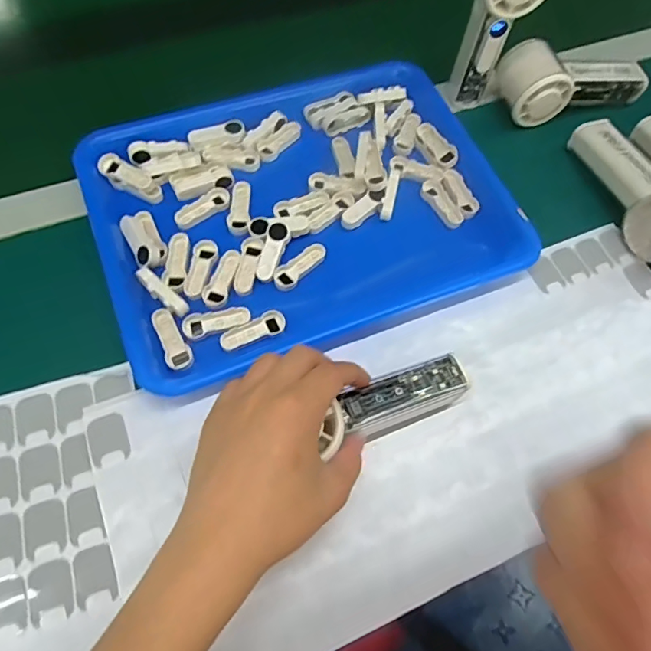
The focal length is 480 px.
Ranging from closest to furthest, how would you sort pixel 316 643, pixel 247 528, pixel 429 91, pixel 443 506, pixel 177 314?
pixel 247 528, pixel 316 643, pixel 443 506, pixel 177 314, pixel 429 91

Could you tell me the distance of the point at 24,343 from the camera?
0.581 meters

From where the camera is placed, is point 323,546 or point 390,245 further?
point 390,245

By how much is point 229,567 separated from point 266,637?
0.101 m

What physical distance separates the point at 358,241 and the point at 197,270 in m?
0.138

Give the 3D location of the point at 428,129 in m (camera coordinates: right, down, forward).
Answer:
(0.096, -0.184, 0.448)

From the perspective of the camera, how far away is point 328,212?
1.363 feet

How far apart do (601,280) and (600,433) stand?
0.137 meters

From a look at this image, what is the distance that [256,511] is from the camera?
0.226m

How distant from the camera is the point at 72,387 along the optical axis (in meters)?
0.341

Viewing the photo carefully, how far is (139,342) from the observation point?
342mm

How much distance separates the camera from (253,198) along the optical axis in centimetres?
41.4

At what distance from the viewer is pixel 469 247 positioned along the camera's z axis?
0.421 meters

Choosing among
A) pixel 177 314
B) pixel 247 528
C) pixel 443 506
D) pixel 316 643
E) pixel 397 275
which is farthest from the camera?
pixel 397 275

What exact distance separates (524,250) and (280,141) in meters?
0.239

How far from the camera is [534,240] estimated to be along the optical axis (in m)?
0.398

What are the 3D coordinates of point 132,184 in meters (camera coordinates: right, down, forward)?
(-0.163, -0.119, 0.404)

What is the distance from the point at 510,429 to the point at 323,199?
0.242m

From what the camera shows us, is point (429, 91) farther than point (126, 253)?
Yes

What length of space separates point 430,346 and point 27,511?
11.88 inches

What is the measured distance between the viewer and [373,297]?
0.408 metres

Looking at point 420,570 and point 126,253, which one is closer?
point 420,570

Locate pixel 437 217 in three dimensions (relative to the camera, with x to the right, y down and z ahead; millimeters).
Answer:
(100, -97, 427)
